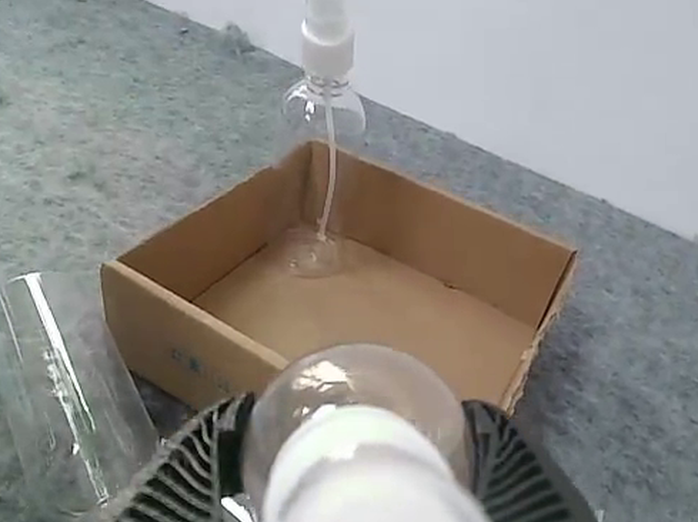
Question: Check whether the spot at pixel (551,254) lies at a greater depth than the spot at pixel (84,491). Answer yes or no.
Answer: yes

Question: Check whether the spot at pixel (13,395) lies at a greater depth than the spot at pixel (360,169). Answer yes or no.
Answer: no

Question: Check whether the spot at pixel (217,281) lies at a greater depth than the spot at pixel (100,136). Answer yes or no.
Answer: no

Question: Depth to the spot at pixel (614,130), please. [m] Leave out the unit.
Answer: 0.440

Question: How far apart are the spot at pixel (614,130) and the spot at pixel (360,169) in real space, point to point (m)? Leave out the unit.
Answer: 0.202

